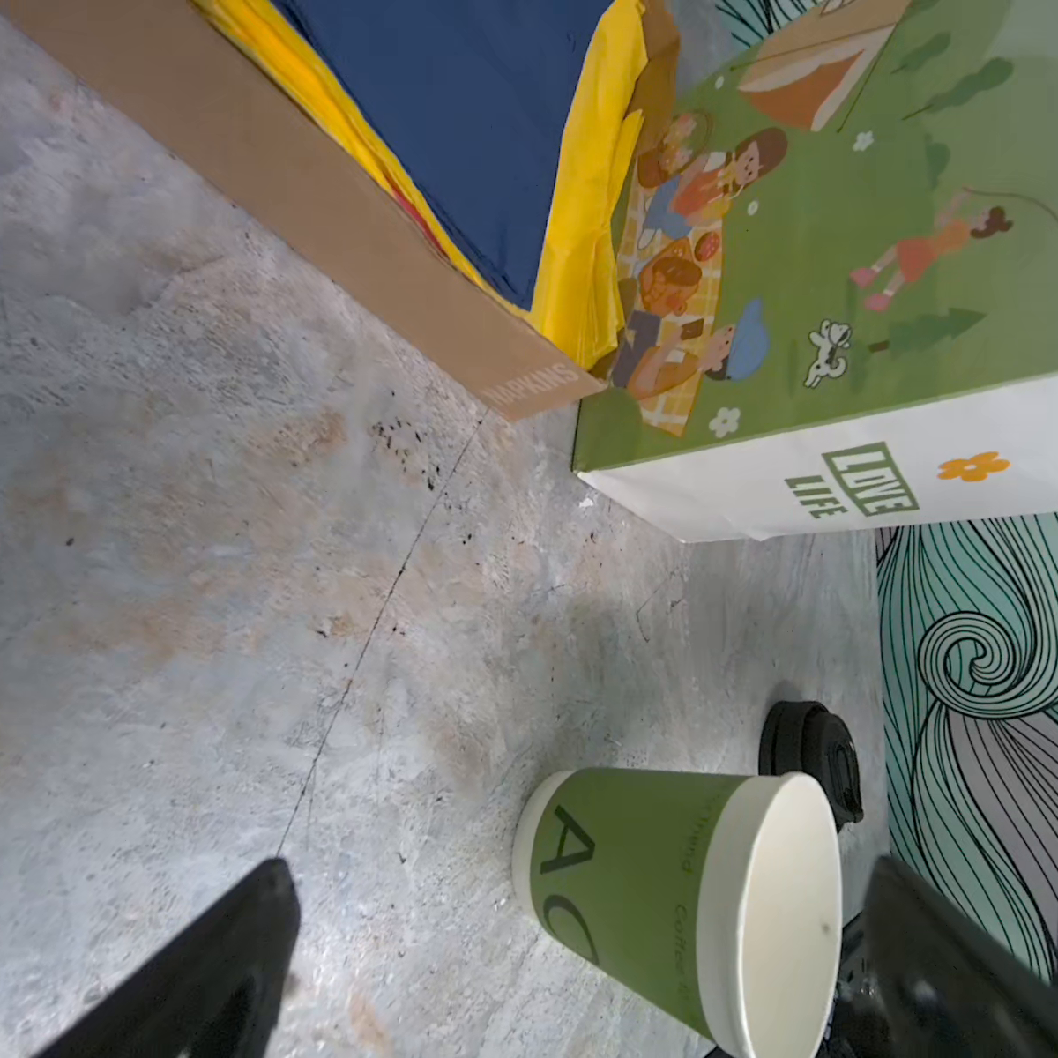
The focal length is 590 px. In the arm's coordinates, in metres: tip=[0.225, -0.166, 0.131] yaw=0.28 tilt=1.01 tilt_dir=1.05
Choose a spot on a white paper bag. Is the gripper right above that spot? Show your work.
White paper bag: pixel (1031, 439)
Spot straight below the gripper: (254, 779)
Error right in the image ~ 0.187 m
Error up in the image ~ 0.103 m
Image right, in the arm's axes = (cos(yaw), sin(yaw)) = (cos(0.28), sin(0.28)) = (0.961, 0.276)
Image up, in the arm's axes = (-sin(yaw), cos(yaw)) = (-0.276, 0.961)
Move = error right * image right + error up * image up = 0.187 * (0.961, 0.276) + 0.103 * (-0.276, 0.961) = (0.151, 0.151) m
Target = tip + move = (0.225, -0.166) + (0.151, 0.151) = (0.376, -0.015) m
Length of the move = sqrt(0.151**2 + 0.151**2) = 0.214 m
Lined up (within 0.02 m)? 0.214 >= 0.02, so no
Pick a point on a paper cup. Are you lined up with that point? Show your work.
Paper cup: pixel (628, 880)
Spot straight below the gripper: (254, 779)
Error right in the image ~ 0.099 m
Error up in the image ~ -0.039 m
Image right, in the arm's axes = (cos(yaw), sin(yaw)) = (cos(0.28), sin(0.28)) = (0.961, 0.276)
Image up, in the arm's axes = (-sin(yaw), cos(yaw)) = (-0.276, 0.961)
Move = error right * image right + error up * image up = 0.099 * (0.961, 0.276) + (-0.039) * (-0.276, 0.961) = (0.106, -0.010) m
Target = tip + move = (0.225, -0.166) + (0.106, -0.010) = (0.331, -0.176) m
Length of the move = sqrt(0.106**2 + (-0.010)**2) = 0.106 m
Lined up (within 0.02 m)? 0.106 >= 0.02, so no
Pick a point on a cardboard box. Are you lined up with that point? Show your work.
Cardboard box: pixel (334, 210)
Spot straight below the gripper: (254, 779)
Error right in the image ~ -0.005 m (as if seen from straight overhead; perspective puts the point's pixel right of the landing spot)
Error up in the image ~ 0.154 m
Image right, in the arm's axes = (cos(yaw), sin(yaw)) = (cos(0.28), sin(0.28)) = (0.961, 0.276)
Image up, in the arm's axes = (-sin(yaw), cos(yaw)) = (-0.276, 0.961)
Move = error right * image right + error up * image up = -0.005 * (0.961, 0.276) + 0.154 * (-0.276, 0.961) = (-0.047, 0.147) m
Target = tip + move = (0.225, -0.166) + (-0.047, 0.147) = (0.178, -0.019) m
Length of the move = sqrt((-0.047)**2 + 0.147**2) = 0.154 m
Lined up (within 0.02 m)? 0.154 >= 0.02, so no
